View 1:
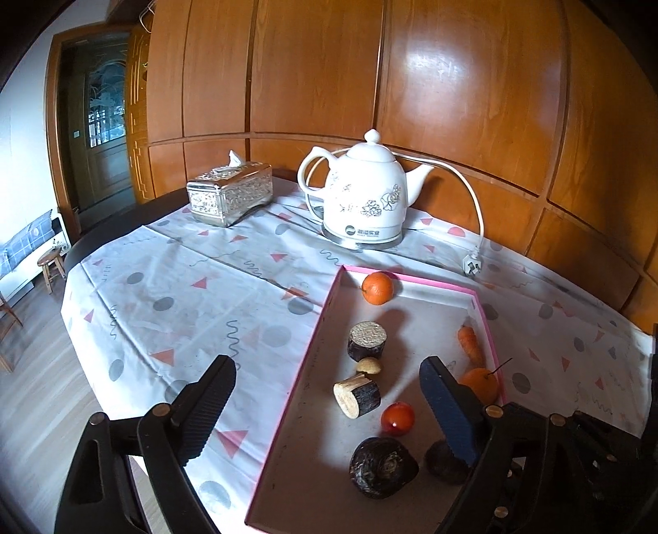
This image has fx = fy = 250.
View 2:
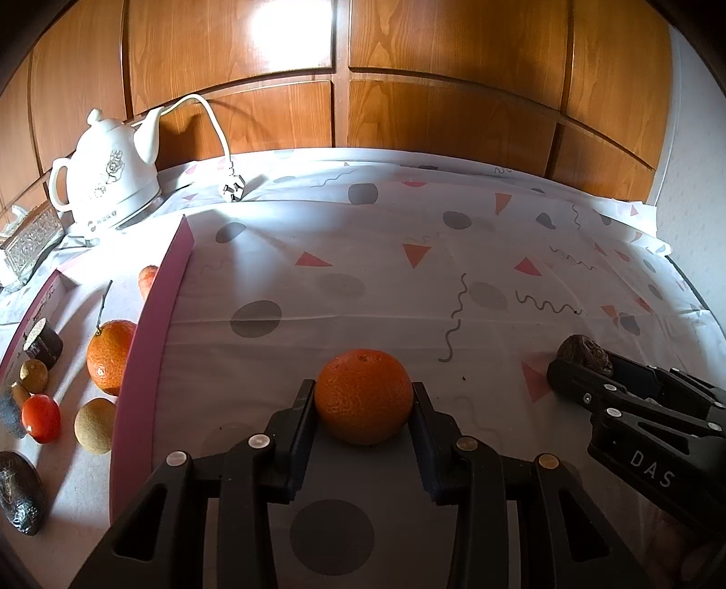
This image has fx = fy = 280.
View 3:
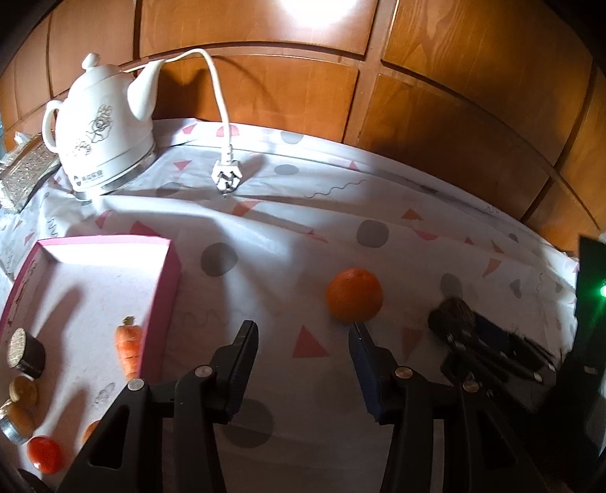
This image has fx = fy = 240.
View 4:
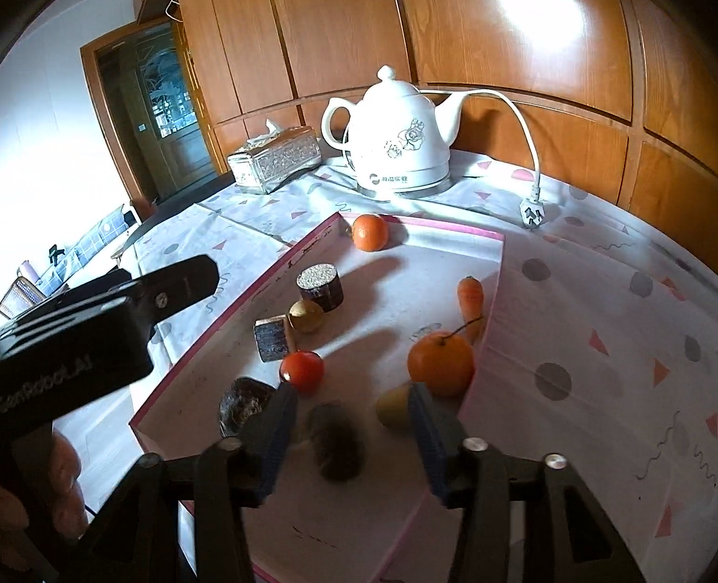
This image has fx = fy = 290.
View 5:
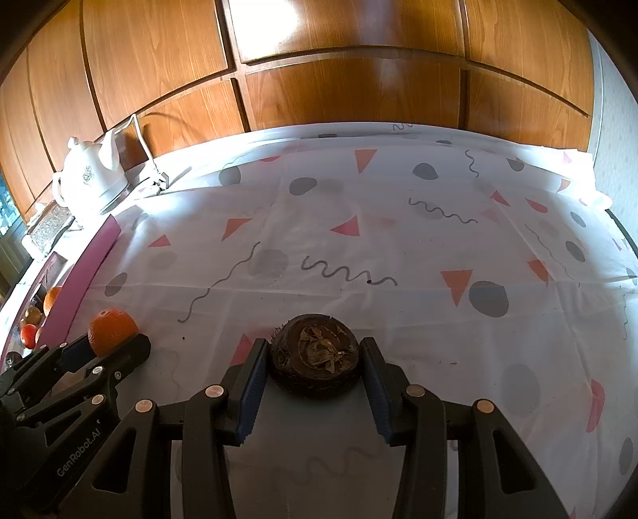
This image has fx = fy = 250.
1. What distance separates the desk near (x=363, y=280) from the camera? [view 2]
approx. 187mm
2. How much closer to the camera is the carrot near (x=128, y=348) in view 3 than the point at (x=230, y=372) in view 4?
101mm
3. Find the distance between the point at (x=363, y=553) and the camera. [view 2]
approx. 67mm
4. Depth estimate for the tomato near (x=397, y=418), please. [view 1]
approx. 167mm
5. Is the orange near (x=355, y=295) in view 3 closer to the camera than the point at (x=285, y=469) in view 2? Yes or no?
no
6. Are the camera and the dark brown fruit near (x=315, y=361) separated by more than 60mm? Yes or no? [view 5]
yes
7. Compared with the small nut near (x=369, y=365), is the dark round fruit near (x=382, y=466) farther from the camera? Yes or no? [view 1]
no
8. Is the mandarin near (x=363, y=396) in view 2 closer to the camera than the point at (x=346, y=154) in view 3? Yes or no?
yes
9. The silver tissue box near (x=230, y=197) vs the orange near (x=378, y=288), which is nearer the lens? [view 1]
the orange
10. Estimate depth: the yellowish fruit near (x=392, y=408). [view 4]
approx. 148mm
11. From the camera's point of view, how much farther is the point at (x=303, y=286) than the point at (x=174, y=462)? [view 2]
approx. 121mm
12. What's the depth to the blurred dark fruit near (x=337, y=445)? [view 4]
approx. 138mm
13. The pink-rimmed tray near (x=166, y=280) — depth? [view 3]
approx. 132mm
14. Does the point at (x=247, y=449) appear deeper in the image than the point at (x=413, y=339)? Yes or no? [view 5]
no
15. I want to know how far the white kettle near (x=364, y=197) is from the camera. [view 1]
approx. 371mm
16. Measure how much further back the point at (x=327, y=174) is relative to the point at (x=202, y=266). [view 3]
approx. 116mm
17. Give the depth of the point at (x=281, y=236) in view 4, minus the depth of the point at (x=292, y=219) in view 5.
153mm
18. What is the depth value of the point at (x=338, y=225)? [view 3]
approx. 214mm
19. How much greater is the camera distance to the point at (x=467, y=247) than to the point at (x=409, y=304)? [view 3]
approx. 30mm
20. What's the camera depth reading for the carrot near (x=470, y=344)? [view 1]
approx. 242mm
